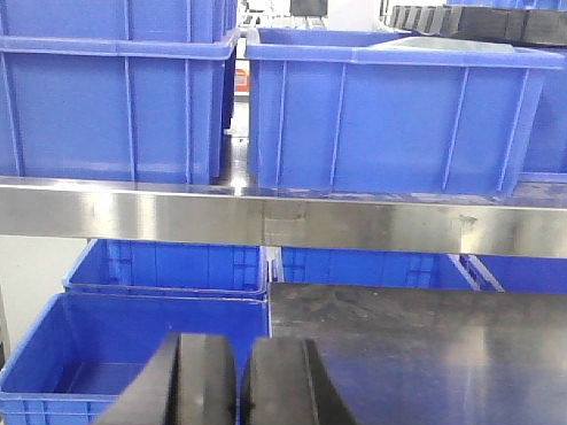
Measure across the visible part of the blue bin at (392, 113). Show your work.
Physical size ≈ 31.9 cm
Edge pixels: (250, 107), (531, 119)
Apparent size = sqrt((531 - 250)^2 + (119 - 107)^2) = 281 px
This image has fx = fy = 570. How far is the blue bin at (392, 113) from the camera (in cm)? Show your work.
Depth = focal length * physical size / apparent size = 570 * 31.9 / 281 = 64.7 cm
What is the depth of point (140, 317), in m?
1.14
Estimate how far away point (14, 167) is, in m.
0.67
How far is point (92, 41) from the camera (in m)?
0.60
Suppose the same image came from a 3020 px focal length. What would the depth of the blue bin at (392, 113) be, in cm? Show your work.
Depth = focal length * physical size / apparent size = 3020 * 31.9 / 281 = 342.8 cm
